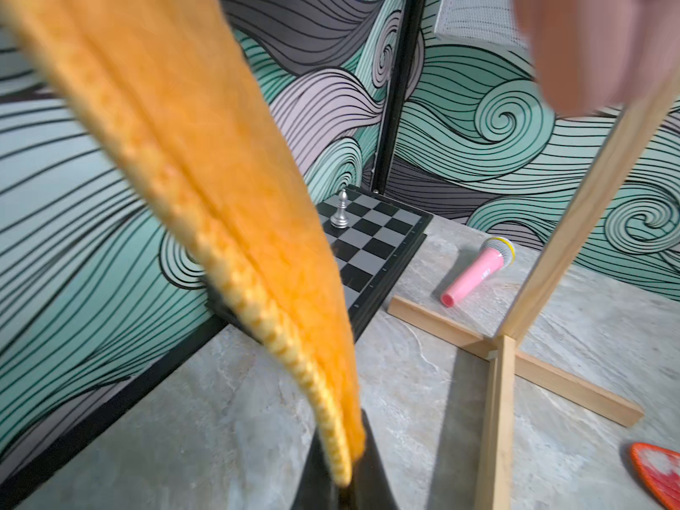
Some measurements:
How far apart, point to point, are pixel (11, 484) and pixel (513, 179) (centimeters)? 77.0
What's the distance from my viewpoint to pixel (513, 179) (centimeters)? 58.3
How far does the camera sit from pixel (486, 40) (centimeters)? 45.9
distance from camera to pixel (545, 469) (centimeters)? 25.3
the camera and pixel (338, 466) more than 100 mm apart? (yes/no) no
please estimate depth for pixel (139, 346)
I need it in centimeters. 29.0
